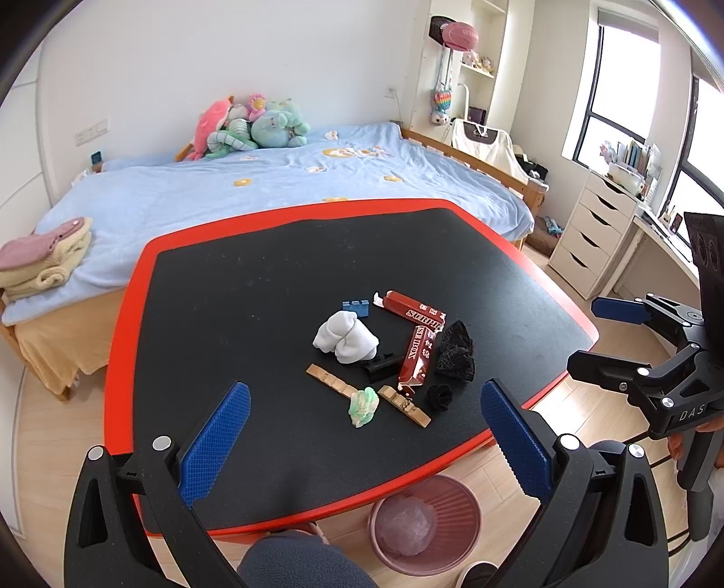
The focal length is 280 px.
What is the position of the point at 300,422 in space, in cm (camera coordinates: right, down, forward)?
(-6.1, 10.8, 23.8)

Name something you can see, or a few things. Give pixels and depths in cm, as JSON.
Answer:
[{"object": "blue cover", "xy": [272, 190], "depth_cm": 75.3}, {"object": "black table", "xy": [127, 326], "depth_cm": 27.8}, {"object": "green wad", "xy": [363, 407], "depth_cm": 24.1}, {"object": "white crumpled wad", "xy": [346, 337], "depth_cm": 27.7}]

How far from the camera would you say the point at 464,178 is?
104.4 centimetres

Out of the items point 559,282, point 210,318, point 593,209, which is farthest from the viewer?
point 559,282

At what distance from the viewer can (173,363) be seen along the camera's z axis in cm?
25.8

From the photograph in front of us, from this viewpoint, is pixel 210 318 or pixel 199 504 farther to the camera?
pixel 210 318

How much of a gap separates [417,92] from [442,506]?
1919 millimetres

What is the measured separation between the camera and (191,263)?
385 millimetres

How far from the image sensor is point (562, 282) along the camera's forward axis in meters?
1.353

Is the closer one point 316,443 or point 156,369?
point 316,443

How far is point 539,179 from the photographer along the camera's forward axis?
66.84 inches

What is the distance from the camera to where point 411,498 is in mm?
544

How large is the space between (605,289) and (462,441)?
5.269ft

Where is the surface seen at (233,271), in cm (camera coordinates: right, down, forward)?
(-19.6, -5.2, 38.0)

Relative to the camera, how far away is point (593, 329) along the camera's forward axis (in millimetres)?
375

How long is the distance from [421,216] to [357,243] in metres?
0.193

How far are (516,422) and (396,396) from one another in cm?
19.8

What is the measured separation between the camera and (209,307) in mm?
323
